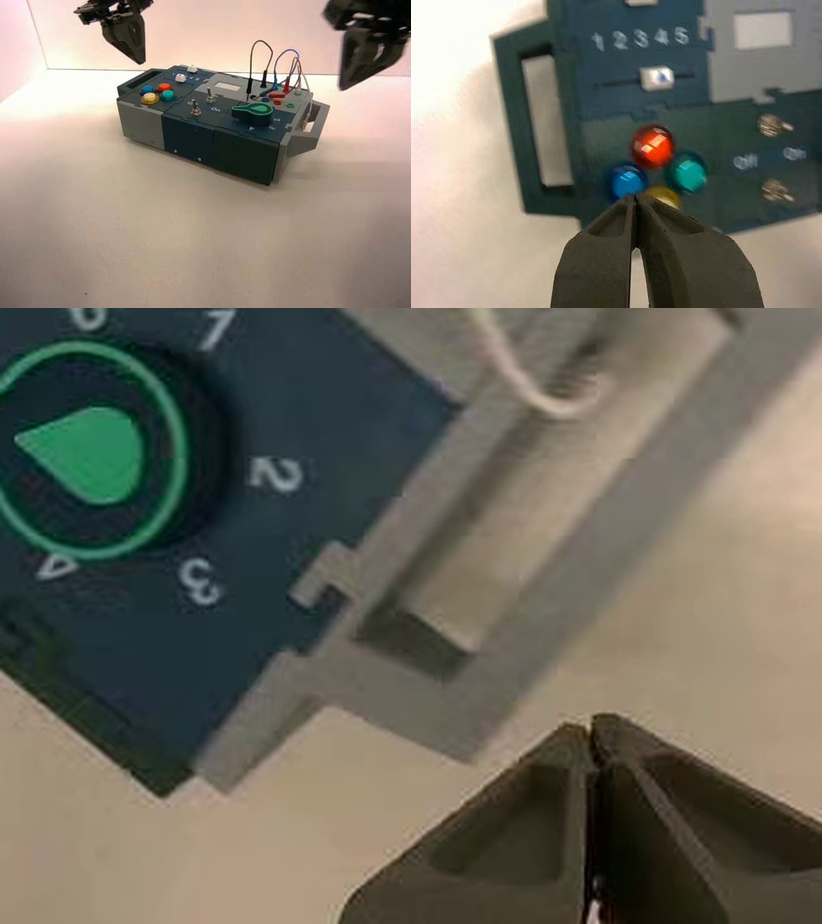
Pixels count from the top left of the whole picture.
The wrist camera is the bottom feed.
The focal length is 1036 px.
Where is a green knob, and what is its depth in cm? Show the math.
Position in the image: (81, 454)
Endpoints: (27, 356), (83, 559)
Size in the image = sqrt((83 - 27)^2 + (559 - 356)^2) = 211 px
Physical size ≈ 4.0 cm
Distance from the camera = focal length * physical size / size in the image = 1036 * 4.0 / 211 = 19.6 cm
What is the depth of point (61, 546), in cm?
19.9
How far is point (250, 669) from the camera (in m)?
0.220
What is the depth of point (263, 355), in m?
0.210
